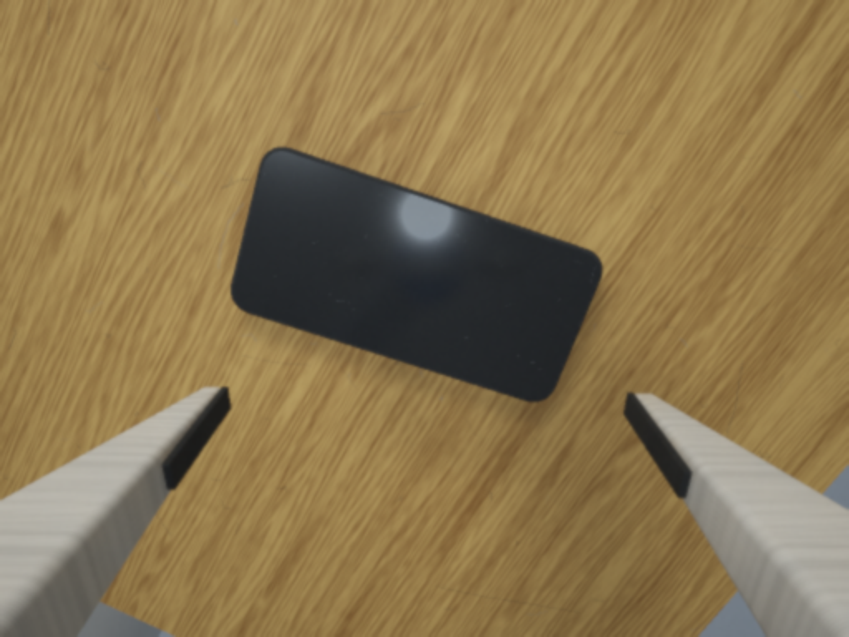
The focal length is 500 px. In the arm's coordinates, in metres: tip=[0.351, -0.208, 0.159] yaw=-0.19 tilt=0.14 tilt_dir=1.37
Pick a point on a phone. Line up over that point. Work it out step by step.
Phone: pixel (412, 276)
Where the gripper would land: (428, 300)
Error right in the image ~ -0.007 m
Error up in the image ~ 0.011 m
Image right, in the arm's axes = (cos(yaw), sin(yaw)) = (cos(-0.19), sin(-0.19)) = (0.982, -0.189)
Image up, in the arm's axes = (-sin(yaw), cos(yaw)) = (0.189, 0.982)
Move = error right * image right + error up * image up = -0.007 * (0.982, -0.189) + 0.011 * (0.189, 0.982) = (-0.005, 0.012) m
New position = tip + move = (0.351, -0.208) + (-0.005, 0.012) = (0.346, -0.196) m
Length of the move = sqrt((-0.005)**2 + 0.012**2) = 0.013 m
Lined up before the move (within 0.02 m)? 0.013 < 0.02, so yes
